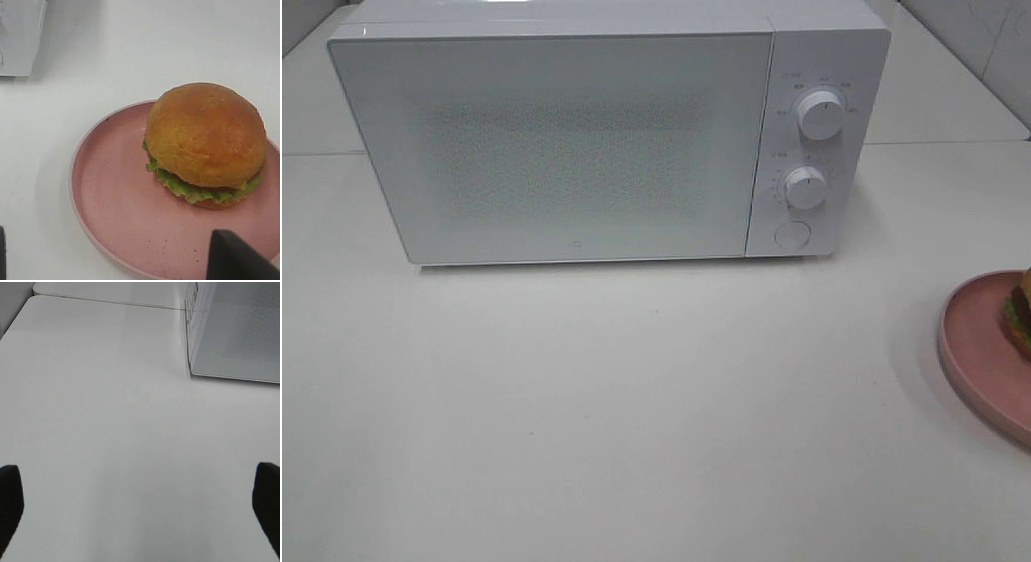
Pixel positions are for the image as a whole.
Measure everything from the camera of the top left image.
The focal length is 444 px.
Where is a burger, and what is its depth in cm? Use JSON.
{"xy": [207, 144], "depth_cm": 35.3}
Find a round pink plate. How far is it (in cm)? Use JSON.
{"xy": [119, 199], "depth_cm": 40.5}
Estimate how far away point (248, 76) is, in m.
0.527
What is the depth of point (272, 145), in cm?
41.6
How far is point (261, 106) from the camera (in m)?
0.495
